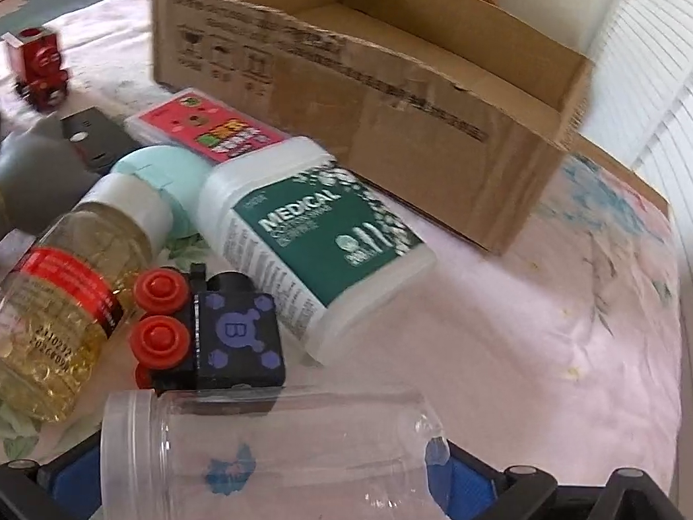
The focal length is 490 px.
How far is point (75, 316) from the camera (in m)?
0.145
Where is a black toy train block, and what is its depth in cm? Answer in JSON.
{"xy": [204, 334], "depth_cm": 16.0}
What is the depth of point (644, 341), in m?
0.224
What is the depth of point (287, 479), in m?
0.112
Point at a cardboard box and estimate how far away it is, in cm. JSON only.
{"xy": [443, 99], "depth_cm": 19.8}
